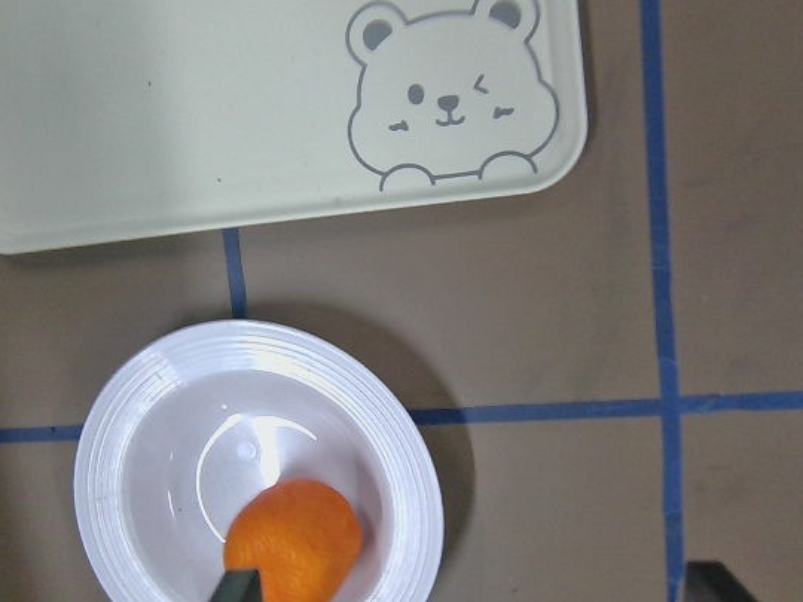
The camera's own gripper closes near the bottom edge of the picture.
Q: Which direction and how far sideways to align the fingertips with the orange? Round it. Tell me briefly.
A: Around 7 cm to the left.
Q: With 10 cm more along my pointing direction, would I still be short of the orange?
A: yes
